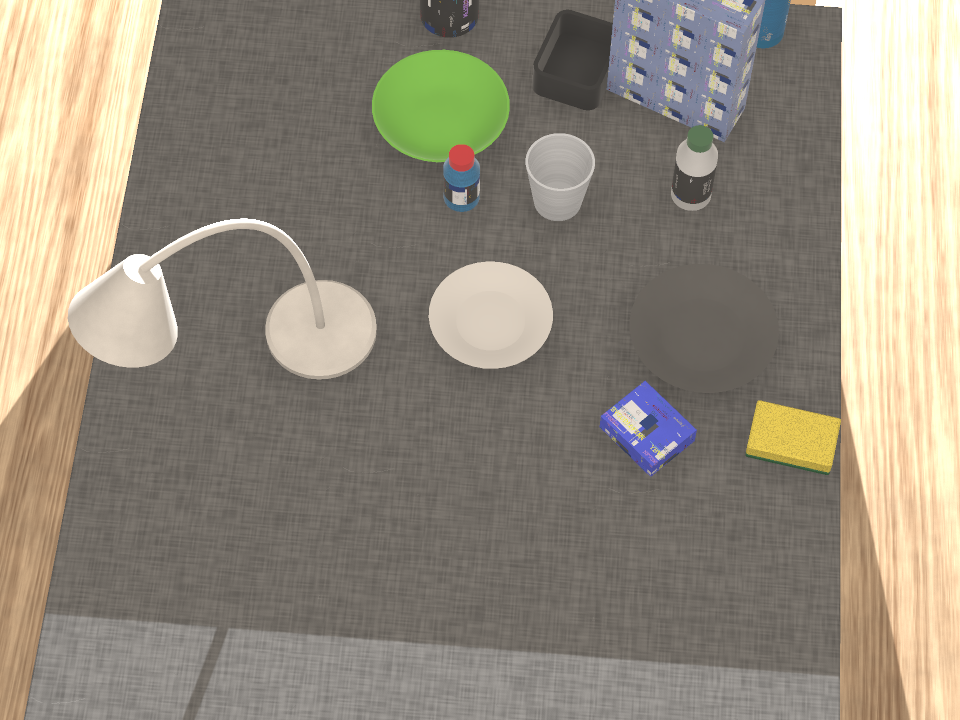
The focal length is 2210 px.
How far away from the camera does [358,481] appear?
248.2 cm

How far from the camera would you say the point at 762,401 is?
250.7 centimetres

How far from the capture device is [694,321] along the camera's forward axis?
8.471 ft

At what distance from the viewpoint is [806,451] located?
8.122 feet

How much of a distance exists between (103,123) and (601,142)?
1091 millimetres

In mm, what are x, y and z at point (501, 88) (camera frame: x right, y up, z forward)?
(26, 333, 2711)

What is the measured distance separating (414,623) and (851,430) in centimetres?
105.9

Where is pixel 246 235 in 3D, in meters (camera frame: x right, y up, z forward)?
(-0.279, 0.149, 2.641)

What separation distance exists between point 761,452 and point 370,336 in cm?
46.7

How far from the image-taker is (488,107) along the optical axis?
2.720 m

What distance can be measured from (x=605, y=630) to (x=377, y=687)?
254 mm

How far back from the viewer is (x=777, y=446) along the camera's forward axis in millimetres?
2478

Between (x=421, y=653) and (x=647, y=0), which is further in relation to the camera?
(x=647, y=0)

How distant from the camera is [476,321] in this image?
258.0 cm

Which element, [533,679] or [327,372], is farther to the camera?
[327,372]

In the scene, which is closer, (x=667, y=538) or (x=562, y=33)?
(x=667, y=538)

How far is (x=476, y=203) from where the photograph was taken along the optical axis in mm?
2660
